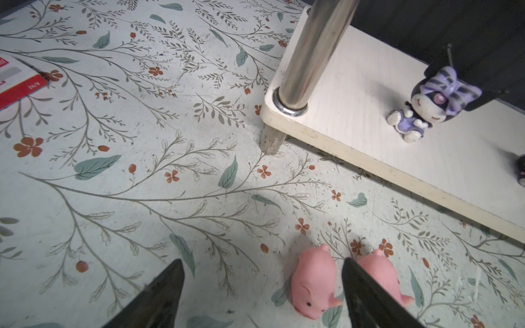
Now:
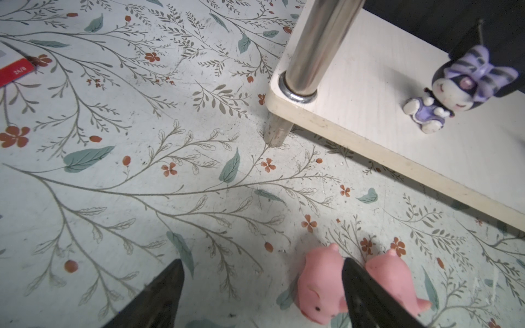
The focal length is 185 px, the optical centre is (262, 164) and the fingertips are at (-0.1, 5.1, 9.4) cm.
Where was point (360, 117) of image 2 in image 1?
[347, 128]
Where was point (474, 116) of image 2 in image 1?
[453, 126]
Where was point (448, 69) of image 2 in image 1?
[423, 86]
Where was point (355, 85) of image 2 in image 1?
[343, 98]
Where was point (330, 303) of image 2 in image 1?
[320, 299]
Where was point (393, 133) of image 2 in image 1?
[377, 142]
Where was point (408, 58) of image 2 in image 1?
[393, 72]
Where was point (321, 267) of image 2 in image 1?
[312, 266]
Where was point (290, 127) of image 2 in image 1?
[284, 137]
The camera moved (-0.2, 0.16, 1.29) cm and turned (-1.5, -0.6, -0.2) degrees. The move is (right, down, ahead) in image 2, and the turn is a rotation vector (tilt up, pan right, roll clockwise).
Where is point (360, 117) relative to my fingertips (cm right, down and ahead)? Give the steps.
In image 1: (347, 128)
Lens distortion: small
With the camera's turn undone = (347, 128) rotated by (1.5, 0.6, 0.2) degrees = (350, 123)
Shift in x = 350 - 360 = -10 px
Pixels from centre = 350 - 262 = 88 px
Depth = (focal length * move right - pixels from centre * move ahead) / shift = (185 * (-0.2) - 88 * 1.29) / (-10) = (-37 - 113.52) / (-10) = -150.52 / (-10) = 15.1 cm
Right of the camera ~ 8.0 cm
Down from the camera ~ -3.6 cm
Offset = (right, down, depth) - fingertips = (8.0, -3.6, 15.1) - (-0.1, 5.1, 9.4) = (8.1, -8.7, 5.7) cm
Would the fingertips close on that exact spot? no
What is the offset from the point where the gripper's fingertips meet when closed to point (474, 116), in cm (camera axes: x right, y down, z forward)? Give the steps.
In image 1: (453, 126)
Lens distortion: small
With the camera's turn undone = (453, 126) rotated by (1.5, 0.6, 0.2) degrees = (458, 121)
Shift in x = 458 - 474 = -16 px
Pixels from centre = 458 - 262 = 196 px
Depth = (focal length * move right - pixels from centre * move ahead) / shift = (185 * (-0.2) - 196 * 1.29) / (-16) = (-37 - 252.84) / (-16) = -289.84 / (-16) = 18.1 cm
Right of the camera ~ 20.8 cm
Down from the camera ~ -4.4 cm
Offset = (right, down, depth) - fingertips = (20.8, -4.4, 18.1) - (-0.1, 5.1, 9.4) = (20.9, -9.5, 8.7) cm
Would the fingertips close on that exact spot? no
